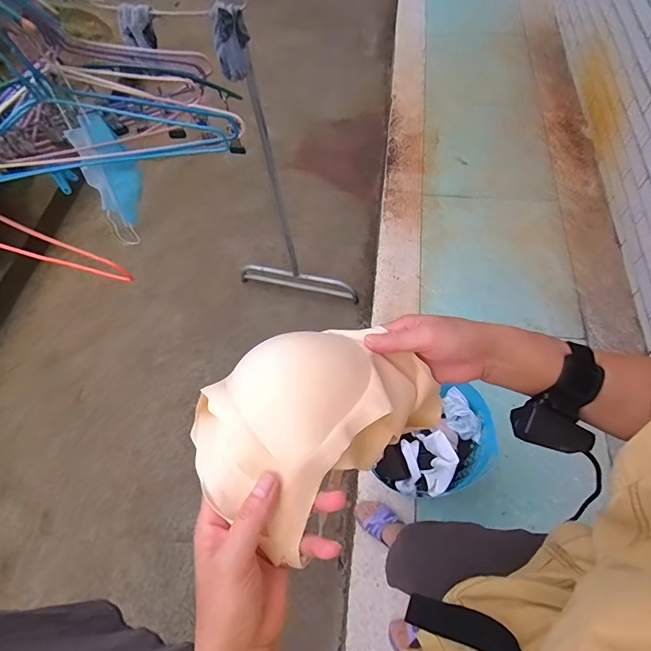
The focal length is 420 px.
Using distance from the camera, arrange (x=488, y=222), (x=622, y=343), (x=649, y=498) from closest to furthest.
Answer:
(x=649, y=498)
(x=622, y=343)
(x=488, y=222)

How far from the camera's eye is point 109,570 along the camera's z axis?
1391 mm

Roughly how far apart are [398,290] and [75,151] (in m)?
1.353

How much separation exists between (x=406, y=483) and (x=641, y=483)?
0.899 m

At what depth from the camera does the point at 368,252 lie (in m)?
2.026

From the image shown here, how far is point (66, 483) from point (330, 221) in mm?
1588

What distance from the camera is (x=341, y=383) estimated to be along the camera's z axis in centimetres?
34.0

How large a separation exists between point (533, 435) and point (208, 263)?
188.0 cm

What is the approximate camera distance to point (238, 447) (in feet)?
1.002

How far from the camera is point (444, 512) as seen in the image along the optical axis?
4.367ft

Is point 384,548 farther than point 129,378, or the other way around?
point 129,378

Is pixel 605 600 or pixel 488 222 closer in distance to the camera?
pixel 605 600

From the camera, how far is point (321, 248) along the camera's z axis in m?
2.012

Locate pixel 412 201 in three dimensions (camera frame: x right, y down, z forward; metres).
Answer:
(0.430, -0.607, 2.056)

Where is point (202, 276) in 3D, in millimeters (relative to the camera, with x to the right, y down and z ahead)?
(-596, -236, 2050)

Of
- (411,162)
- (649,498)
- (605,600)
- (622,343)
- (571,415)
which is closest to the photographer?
(605,600)

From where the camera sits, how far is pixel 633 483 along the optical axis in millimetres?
339

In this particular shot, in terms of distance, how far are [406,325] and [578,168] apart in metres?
2.436

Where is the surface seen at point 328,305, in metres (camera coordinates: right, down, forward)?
(0.014, -0.087, 1.832)

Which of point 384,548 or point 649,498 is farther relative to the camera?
point 384,548

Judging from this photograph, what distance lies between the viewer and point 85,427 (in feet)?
5.279

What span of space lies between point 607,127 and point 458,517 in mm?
2237

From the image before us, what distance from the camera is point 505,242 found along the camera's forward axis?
74.48 inches
